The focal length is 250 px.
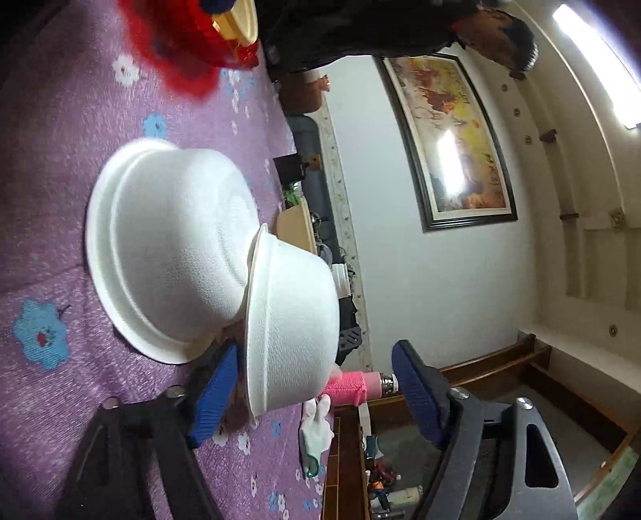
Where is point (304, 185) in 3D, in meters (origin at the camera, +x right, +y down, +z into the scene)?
(-0.079, -0.604, 1.548)

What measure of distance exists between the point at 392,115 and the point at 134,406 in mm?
2243

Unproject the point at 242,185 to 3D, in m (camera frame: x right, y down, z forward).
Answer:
(-0.040, -0.049, 0.122)

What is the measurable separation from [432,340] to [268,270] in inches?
81.82

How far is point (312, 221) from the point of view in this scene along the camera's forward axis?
495mm

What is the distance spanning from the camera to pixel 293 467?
247mm

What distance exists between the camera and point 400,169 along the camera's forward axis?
5.659 feet

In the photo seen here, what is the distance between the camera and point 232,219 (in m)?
0.105

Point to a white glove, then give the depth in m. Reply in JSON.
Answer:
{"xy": [316, 430], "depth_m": 0.343}

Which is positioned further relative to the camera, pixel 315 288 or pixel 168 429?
pixel 315 288

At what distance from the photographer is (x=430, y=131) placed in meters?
1.658

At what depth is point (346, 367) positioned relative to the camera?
1.884m

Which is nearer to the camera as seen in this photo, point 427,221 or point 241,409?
point 241,409

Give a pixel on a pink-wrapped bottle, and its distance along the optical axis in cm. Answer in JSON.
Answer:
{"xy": [353, 386], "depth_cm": 50.6}

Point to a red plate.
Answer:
[180, 36]

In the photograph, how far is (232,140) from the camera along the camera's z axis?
0.227 metres

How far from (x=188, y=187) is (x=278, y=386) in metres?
0.101

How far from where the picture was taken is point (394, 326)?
1.865 meters

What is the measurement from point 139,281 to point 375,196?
1875 mm
